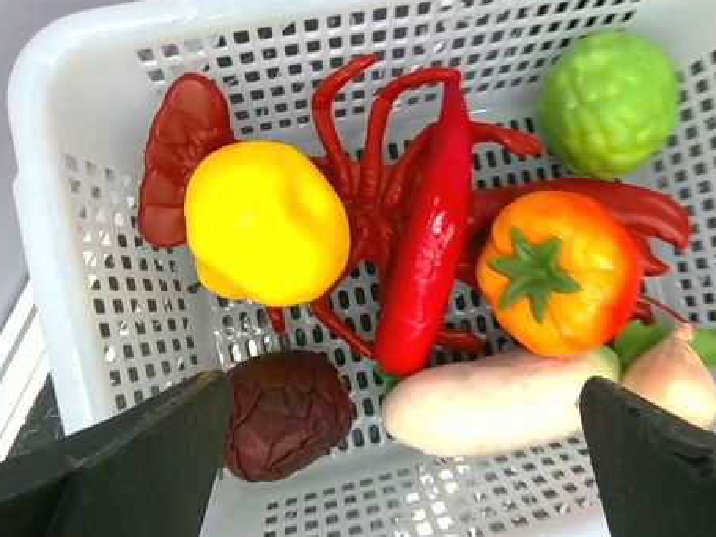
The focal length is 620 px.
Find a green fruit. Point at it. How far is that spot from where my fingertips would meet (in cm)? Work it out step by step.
Where the fingertips would meet: at (405, 389), depth: about 14.9 cm
Green fruit: at (608, 95), depth: about 30.1 cm
Forward = object depth - fingertip depth = 30.1 - 14.9 = 15.2 cm
Right of the fingertips: about 9.8 cm
Down from the fingertips: about -12.5 cm
Straight-line distance = sqrt(forward^2 + right^2 + down^2) = sqrt(15.2^2 + 9.8^2 + (-12.5)^2) = 22.0 cm
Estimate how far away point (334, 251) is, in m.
0.273
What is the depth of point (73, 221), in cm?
24.8
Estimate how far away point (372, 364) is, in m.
0.353
